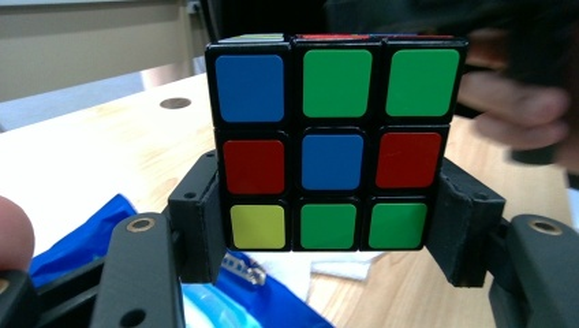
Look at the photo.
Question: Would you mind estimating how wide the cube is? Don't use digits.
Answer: six centimetres

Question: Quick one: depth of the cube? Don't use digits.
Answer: eight centimetres

